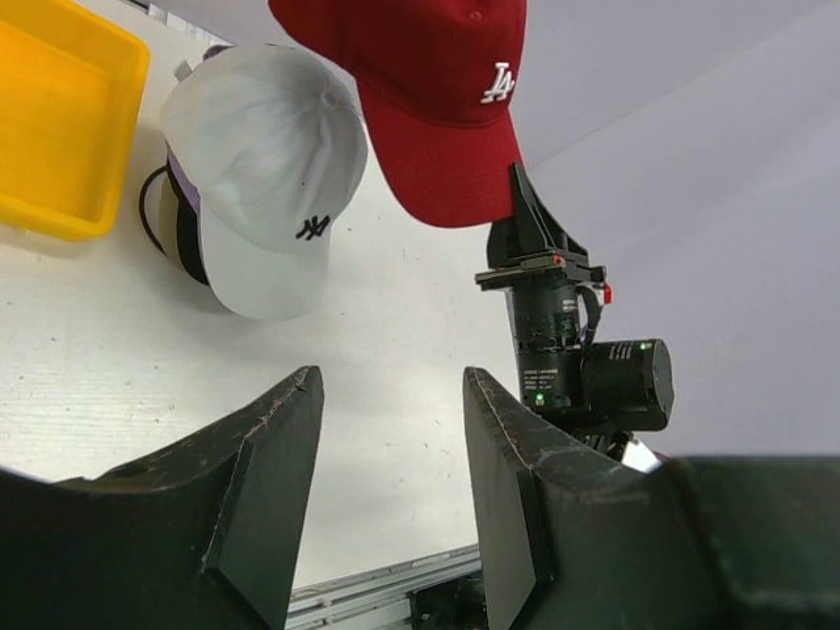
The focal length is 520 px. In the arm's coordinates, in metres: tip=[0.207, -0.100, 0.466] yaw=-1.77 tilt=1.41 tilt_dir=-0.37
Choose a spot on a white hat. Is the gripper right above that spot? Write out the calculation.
White hat: at (269, 158)
Going straight down, the gripper lands at: (36, 500)
Offset right in the image ≈ 0.049 m
Offset up in the image ≈ 0.259 m
Image right, in the arm's axes = (cos(yaw), sin(yaw)) = (cos(-1.77), sin(-1.77)) = (-0.198, -0.980)
Image up, in the arm's axes = (-sin(yaw), cos(yaw)) = (0.980, -0.198)
Move = offset right * image right + offset up * image up = 0.049 * (-0.198, -0.980) + 0.259 * (0.980, -0.198) = (0.244, -0.099) m
Target = tip + move = (0.207, -0.100) + (0.244, -0.099) = (0.451, -0.199) m
Length of the move = sqrt(0.244^2 + (-0.099)^2) = 0.263 m
Lined up (within 0.02 m)? 0.263 >= 0.02, so no
